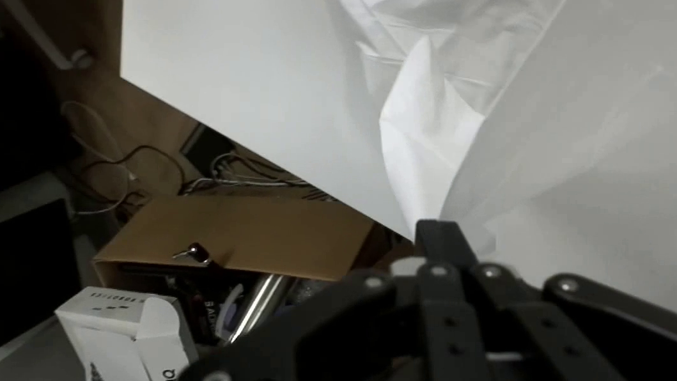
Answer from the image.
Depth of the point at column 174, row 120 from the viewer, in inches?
63.0 in
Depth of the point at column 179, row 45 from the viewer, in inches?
21.6 in
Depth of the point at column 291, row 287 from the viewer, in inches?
43.3 in
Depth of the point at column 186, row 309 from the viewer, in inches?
48.8 in
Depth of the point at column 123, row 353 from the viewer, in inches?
45.9 in
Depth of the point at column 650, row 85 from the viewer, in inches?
14.7 in
